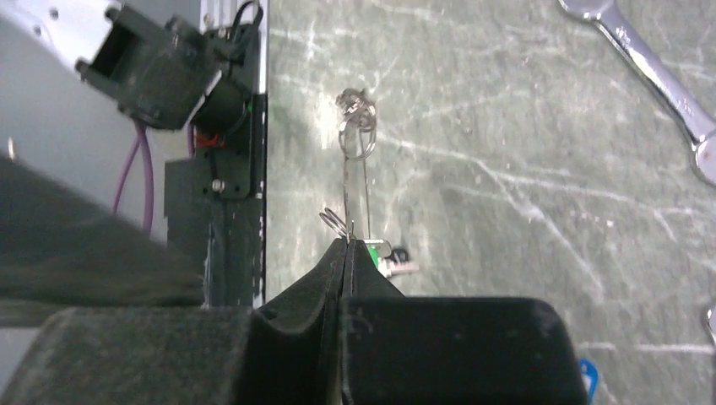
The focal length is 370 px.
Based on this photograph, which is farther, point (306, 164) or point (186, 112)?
point (306, 164)

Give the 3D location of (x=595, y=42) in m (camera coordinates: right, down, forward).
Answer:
(0.208, -0.142, 0.326)

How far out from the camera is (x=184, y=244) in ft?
1.328

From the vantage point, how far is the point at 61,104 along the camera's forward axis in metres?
0.479

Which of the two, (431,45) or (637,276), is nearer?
(637,276)

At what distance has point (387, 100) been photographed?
36.9 cm

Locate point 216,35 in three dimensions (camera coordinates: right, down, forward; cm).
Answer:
(-17.2, -19.2, 42.2)

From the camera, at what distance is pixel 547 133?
32.8cm

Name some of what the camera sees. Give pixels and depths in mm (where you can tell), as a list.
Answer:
- keyring (344, 144)
- green-tagged key (382, 256): 352 mm

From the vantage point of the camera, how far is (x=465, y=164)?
0.343 m

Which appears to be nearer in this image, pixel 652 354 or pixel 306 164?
pixel 652 354

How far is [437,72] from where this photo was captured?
1.179ft

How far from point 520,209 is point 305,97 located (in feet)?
0.802

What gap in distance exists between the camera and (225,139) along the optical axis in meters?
0.399

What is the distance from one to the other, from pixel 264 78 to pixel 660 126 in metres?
0.382

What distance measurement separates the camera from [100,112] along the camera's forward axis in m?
0.460

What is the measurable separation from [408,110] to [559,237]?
0.592 feet

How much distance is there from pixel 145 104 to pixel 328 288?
0.258 metres
